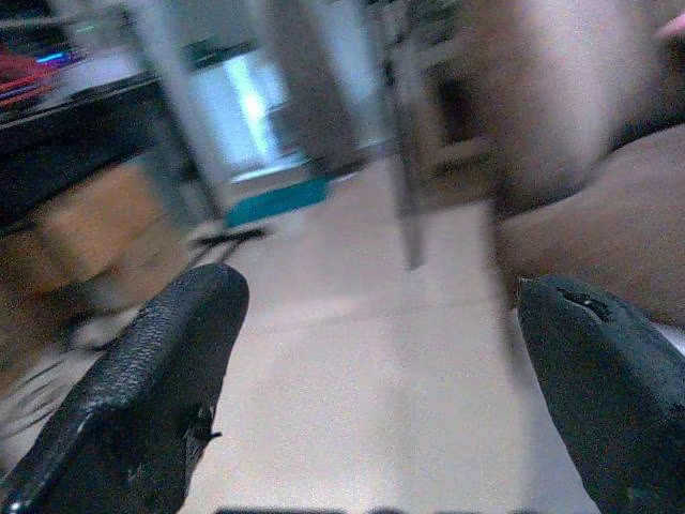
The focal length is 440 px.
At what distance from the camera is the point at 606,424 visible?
71 millimetres

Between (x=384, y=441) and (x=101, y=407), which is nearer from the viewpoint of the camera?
(x=101, y=407)

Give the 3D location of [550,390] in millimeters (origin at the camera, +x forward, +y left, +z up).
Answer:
(88, -41, -27)

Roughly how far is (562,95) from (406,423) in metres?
0.60

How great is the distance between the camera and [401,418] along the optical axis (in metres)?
0.83

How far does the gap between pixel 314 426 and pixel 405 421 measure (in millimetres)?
182

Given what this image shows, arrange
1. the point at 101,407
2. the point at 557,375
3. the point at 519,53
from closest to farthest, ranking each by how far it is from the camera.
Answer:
the point at 101,407 < the point at 557,375 < the point at 519,53

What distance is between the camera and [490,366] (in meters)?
0.87

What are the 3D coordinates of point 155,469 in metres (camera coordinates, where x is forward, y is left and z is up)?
(0.065, 0.028, -0.031)

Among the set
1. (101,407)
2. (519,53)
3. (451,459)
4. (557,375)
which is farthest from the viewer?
(451,459)

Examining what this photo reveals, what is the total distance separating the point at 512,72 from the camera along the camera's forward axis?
546 millimetres

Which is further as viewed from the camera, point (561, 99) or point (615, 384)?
point (561, 99)

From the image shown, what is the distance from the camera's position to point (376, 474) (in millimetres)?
749

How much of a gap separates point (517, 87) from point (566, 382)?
1.797 ft

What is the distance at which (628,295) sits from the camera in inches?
17.85

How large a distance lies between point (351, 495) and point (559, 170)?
60.3cm

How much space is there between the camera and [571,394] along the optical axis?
80 millimetres

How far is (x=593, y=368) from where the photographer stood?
0.07 metres

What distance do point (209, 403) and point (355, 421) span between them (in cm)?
82.6

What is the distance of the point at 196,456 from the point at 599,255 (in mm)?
526

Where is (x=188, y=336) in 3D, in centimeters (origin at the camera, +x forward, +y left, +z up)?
(7.0, 2.5, -1.3)

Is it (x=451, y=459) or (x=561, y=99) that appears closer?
(x=561, y=99)

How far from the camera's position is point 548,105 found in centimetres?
55.0
